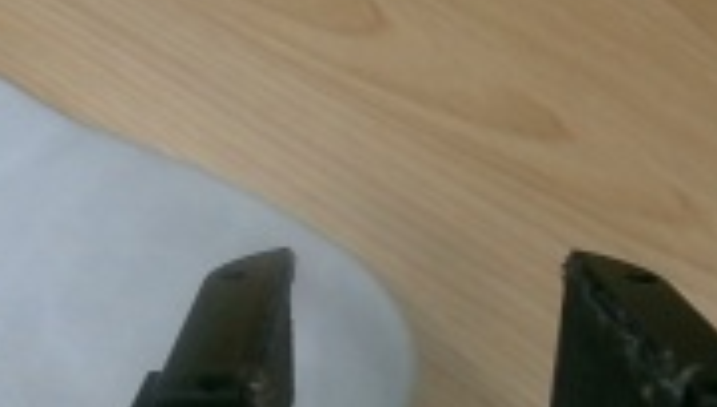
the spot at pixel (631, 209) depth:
0.20 meters
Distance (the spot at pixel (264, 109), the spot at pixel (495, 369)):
0.08 meters
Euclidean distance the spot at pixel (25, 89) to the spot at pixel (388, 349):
0.10 meters
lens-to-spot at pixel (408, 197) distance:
0.19 meters
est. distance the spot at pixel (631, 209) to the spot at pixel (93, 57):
0.13 meters
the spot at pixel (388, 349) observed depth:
0.18 meters
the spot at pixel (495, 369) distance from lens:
0.18 meters
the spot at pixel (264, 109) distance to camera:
0.20 meters
